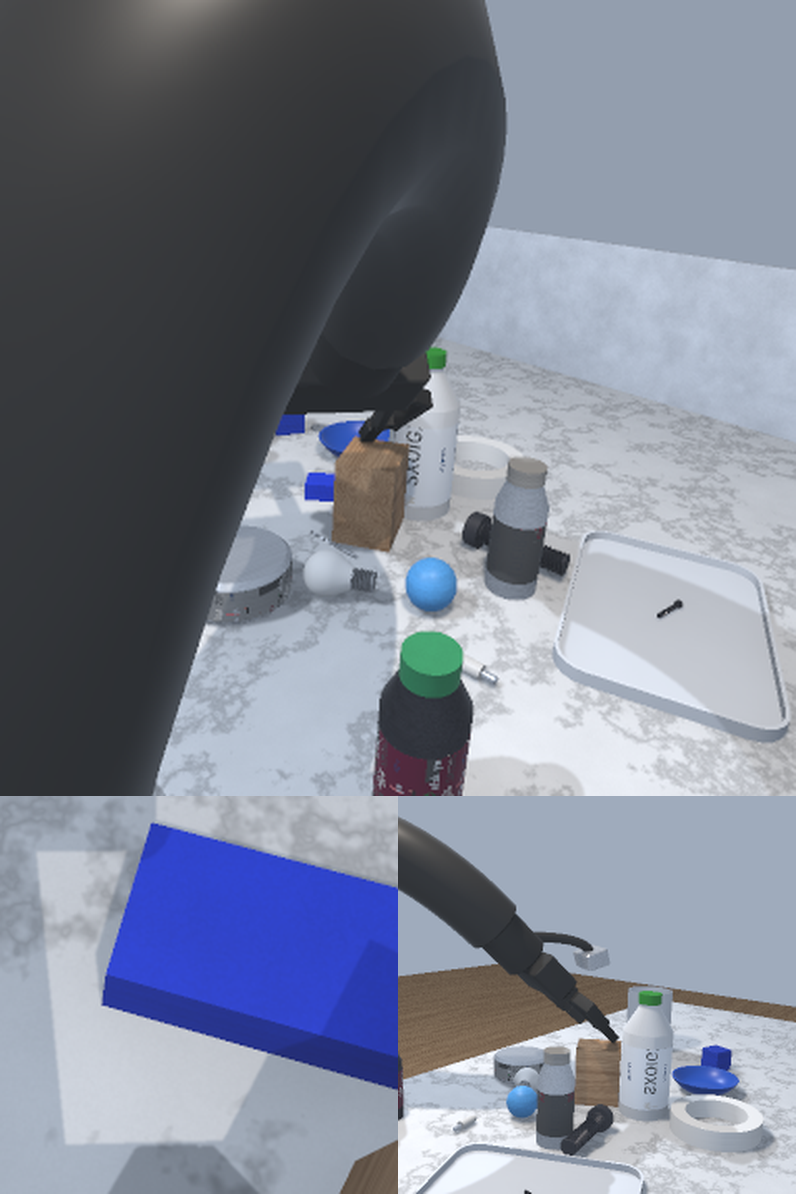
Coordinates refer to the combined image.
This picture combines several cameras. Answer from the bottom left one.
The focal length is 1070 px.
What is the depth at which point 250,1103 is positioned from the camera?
182 millimetres

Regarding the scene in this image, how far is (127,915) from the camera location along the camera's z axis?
0.17m

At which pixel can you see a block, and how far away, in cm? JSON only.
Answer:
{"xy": [292, 959], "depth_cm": 17.1}

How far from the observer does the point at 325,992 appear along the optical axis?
170 millimetres

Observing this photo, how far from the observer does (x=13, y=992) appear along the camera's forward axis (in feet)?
0.60
